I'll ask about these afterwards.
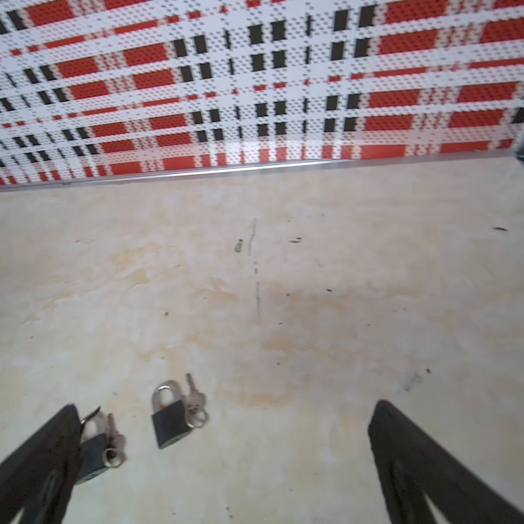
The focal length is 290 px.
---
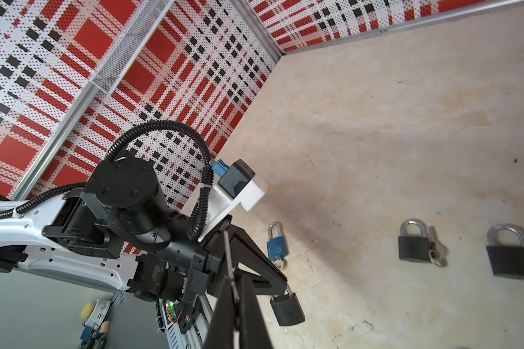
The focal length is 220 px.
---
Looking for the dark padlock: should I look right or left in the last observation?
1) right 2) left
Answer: 1)
